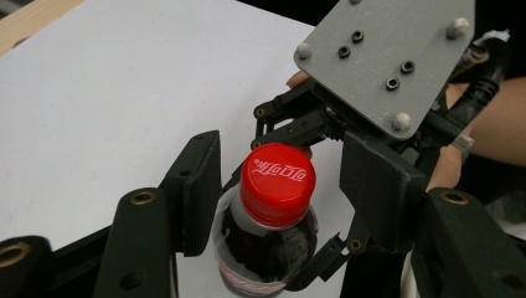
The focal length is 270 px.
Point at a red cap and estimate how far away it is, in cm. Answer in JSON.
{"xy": [278, 175], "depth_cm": 11.1}
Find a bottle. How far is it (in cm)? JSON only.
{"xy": [266, 225], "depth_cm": 12.1}
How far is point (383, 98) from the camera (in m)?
0.102
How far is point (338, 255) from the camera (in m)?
0.147
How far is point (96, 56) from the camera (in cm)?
37.6
